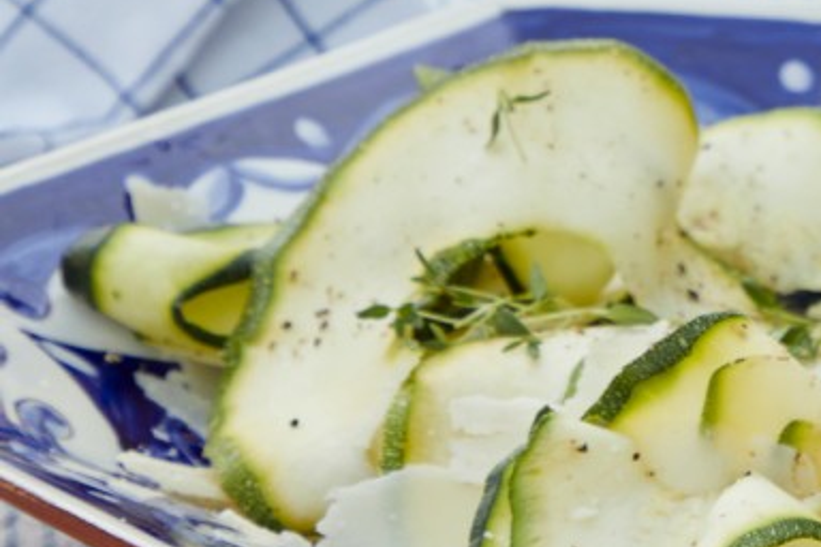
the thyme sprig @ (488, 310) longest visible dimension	42 millimetres
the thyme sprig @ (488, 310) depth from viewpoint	667 millimetres
